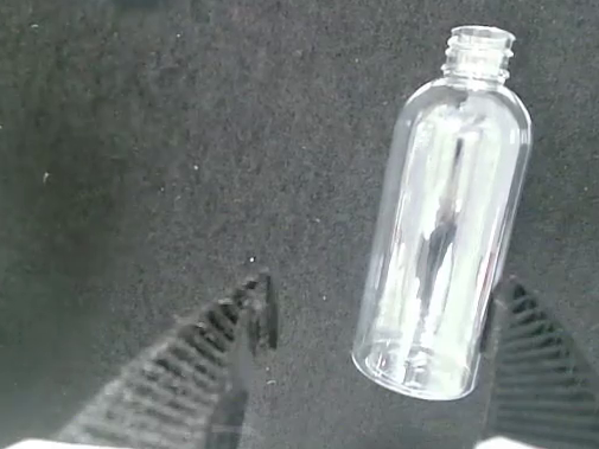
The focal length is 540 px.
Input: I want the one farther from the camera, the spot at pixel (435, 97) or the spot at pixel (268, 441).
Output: The spot at pixel (268, 441).
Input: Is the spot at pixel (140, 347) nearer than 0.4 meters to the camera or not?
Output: Yes.
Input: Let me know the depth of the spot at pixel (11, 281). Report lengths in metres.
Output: 0.204 meters.
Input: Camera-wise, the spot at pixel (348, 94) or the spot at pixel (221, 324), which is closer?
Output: The spot at pixel (221, 324).
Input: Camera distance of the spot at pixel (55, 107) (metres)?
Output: 0.192 meters.
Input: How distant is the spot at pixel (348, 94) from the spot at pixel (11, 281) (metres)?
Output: 0.143 meters.
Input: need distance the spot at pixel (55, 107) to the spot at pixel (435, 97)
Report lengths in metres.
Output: 0.131 meters.
